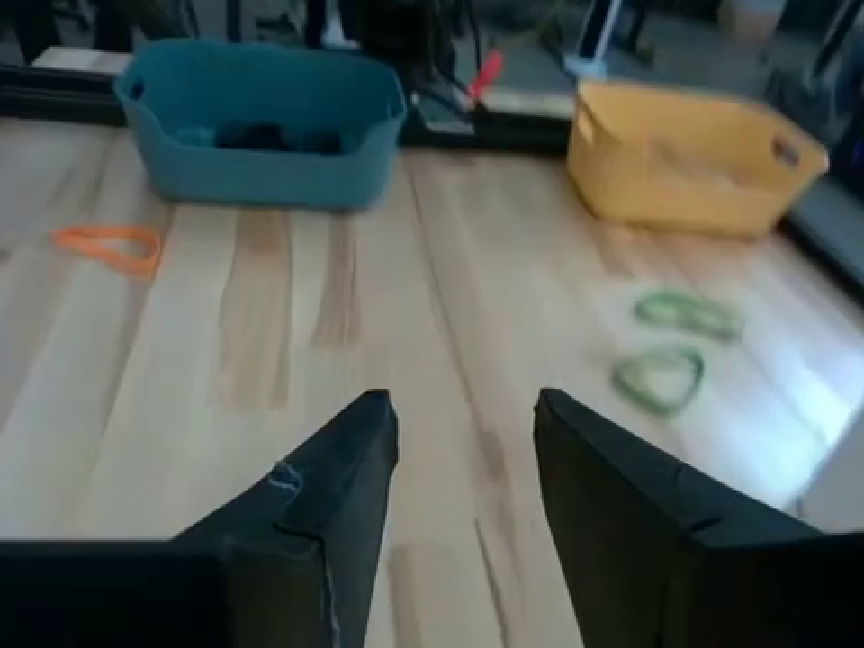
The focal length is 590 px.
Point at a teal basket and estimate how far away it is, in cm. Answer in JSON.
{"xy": [269, 117], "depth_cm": 52.4}
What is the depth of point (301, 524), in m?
0.060
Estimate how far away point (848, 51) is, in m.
3.221
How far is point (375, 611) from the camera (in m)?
0.237
